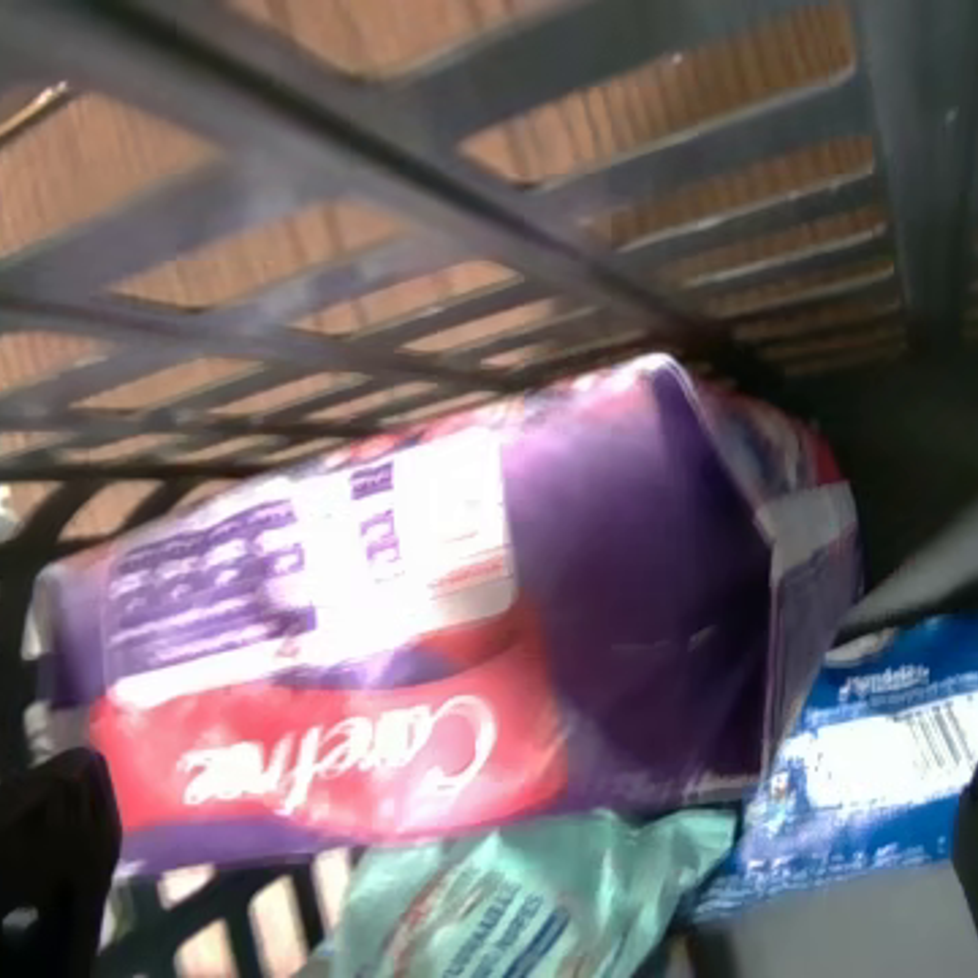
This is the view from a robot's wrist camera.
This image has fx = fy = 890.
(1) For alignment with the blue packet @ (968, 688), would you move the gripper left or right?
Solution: right
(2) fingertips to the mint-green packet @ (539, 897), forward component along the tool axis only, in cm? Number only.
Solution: 6.0
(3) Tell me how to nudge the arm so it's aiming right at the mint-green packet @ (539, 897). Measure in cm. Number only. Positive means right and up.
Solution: 0.2, -8.8
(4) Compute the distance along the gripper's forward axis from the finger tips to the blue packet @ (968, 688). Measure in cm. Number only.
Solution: 7.4
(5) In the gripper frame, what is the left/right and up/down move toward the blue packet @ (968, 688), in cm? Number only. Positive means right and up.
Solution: 9.1, -4.4
